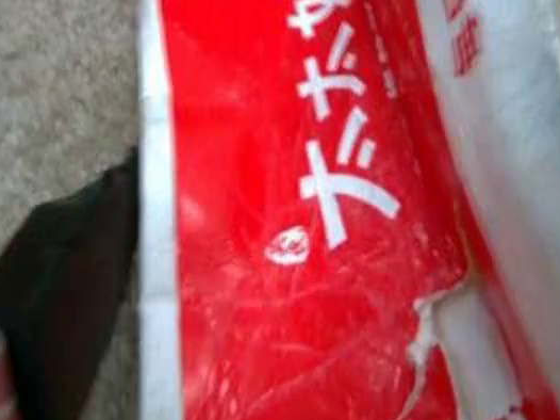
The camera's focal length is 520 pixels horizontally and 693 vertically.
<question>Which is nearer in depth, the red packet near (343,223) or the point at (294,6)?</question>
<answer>The red packet near (343,223), by the look of it.</answer>
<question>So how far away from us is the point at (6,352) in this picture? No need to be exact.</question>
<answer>The depth is 7 cm.</answer>
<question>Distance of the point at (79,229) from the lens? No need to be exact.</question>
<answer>It's roughly 9 cm from the lens.</answer>
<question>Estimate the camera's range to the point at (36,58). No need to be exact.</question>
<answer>Close to 15 cm.</answer>
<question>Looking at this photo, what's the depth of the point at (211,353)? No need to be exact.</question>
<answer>It's 10 cm away.</answer>
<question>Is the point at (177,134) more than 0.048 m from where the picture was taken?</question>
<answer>yep</answer>
